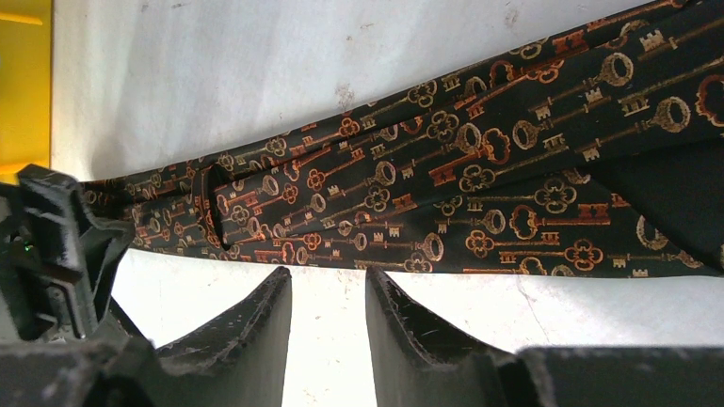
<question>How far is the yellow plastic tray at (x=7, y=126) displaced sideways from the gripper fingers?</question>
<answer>25.5cm to the left.</answer>
